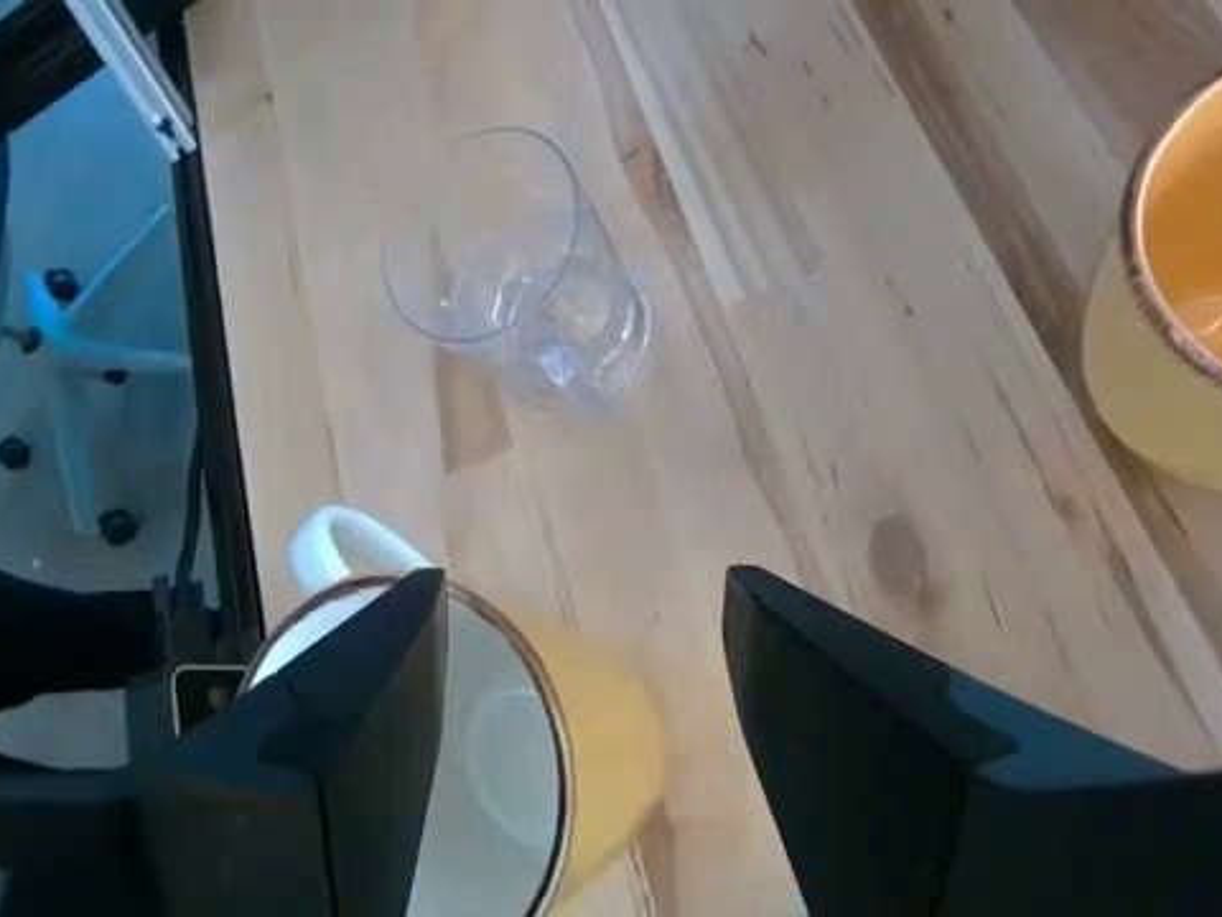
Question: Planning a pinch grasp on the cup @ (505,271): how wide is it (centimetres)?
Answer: 8.4 centimetres

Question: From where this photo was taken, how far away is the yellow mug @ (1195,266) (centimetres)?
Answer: 22.5 centimetres

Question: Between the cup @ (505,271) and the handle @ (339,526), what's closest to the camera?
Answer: the handle

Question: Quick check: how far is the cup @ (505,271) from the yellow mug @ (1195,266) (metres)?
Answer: 0.231 metres

